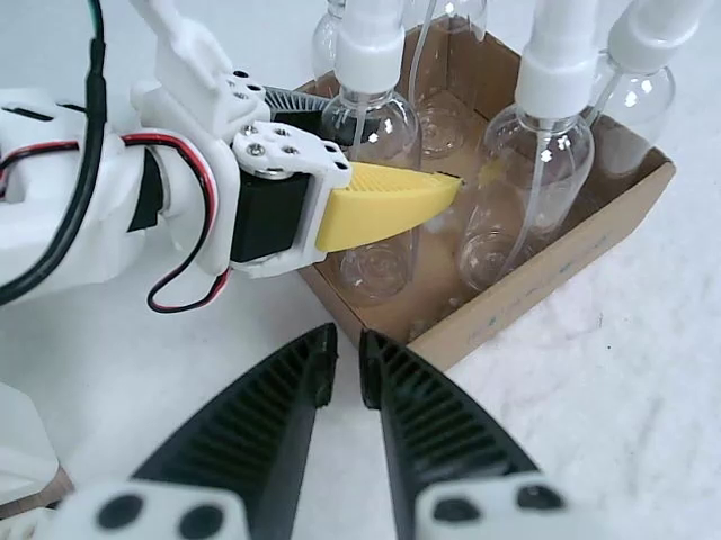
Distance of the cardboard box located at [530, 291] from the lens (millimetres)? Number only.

244

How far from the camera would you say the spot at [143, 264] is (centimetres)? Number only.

29.6

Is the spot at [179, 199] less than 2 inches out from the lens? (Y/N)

N

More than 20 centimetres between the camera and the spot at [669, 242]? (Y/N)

Y

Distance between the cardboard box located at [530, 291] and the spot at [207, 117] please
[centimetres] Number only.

17.0

